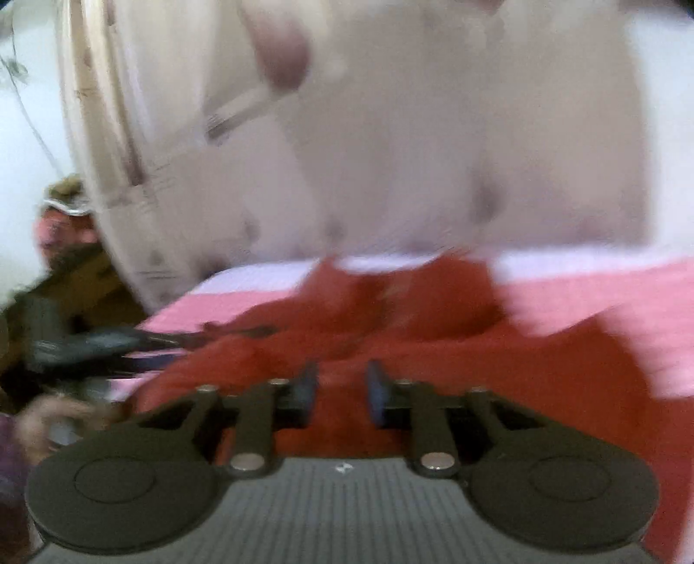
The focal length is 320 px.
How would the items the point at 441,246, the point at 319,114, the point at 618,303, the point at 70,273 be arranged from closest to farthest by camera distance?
the point at 618,303
the point at 319,114
the point at 441,246
the point at 70,273

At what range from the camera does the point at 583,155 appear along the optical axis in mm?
261

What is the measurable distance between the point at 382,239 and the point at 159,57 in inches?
23.64

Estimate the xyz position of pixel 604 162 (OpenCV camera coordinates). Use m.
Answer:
(0.288, -0.143, 0.251)

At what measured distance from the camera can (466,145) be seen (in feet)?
1.109

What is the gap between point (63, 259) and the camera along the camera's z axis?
81.2 cm

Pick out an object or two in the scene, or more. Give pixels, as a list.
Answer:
- pink bed [628, 295]
- red jacket [520, 369]

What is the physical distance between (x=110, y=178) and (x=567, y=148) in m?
1.180

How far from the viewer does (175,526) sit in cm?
3.6

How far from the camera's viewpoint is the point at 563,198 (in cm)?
30.4

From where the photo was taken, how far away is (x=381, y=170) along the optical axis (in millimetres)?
417

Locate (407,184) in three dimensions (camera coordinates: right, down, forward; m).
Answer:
(0.087, -0.144, 0.416)

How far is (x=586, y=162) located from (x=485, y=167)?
0.406 ft

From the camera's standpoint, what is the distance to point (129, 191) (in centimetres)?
87.1

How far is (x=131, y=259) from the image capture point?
93.0 cm

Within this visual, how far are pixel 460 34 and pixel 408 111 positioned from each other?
126 mm

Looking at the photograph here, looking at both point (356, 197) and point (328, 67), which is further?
point (356, 197)

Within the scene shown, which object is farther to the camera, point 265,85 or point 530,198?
point 265,85
